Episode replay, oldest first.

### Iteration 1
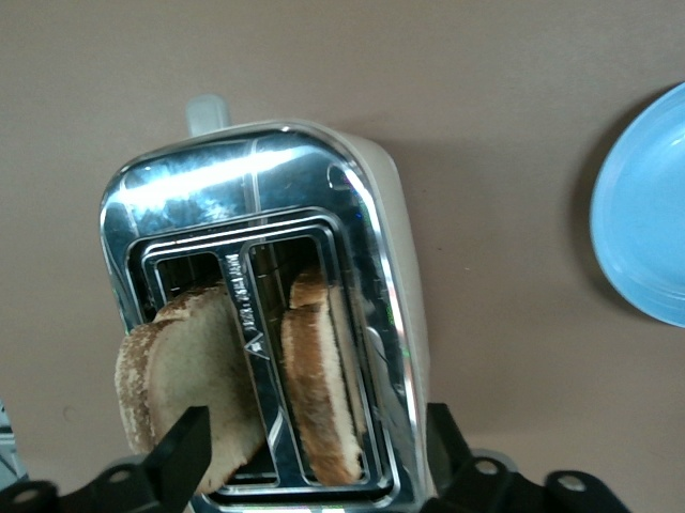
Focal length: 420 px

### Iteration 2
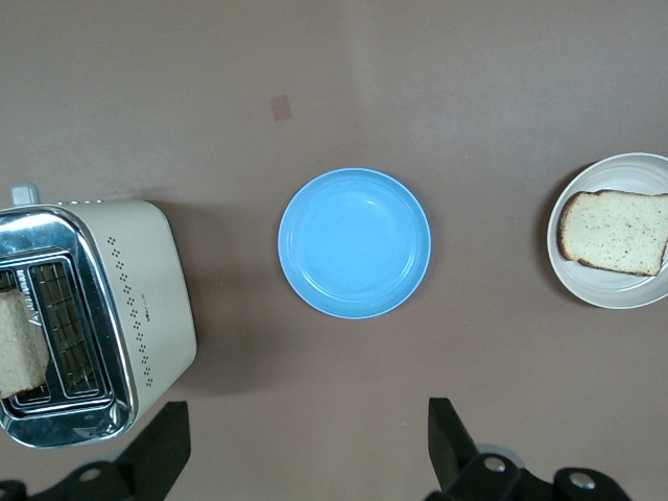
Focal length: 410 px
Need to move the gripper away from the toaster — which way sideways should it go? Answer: right
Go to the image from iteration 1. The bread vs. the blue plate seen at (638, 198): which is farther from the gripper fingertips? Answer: the blue plate
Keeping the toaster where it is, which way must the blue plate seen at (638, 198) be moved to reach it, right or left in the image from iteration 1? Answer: left
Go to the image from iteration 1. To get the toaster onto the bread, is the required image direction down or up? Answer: down
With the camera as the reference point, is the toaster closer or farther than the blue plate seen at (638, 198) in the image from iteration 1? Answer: closer
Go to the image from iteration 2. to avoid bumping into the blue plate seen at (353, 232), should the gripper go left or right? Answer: left
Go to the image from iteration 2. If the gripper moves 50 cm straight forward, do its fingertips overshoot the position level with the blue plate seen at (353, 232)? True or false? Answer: true
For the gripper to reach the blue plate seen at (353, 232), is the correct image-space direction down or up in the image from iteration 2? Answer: up
